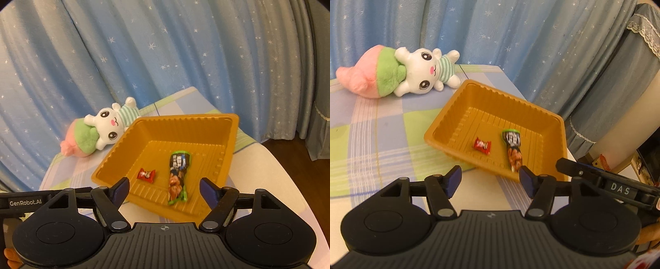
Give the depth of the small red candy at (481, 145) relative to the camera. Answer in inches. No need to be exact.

Roughly 12 inches

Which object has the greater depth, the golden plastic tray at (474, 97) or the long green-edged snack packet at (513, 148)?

The golden plastic tray

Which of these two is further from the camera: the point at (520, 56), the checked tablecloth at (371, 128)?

The point at (520, 56)

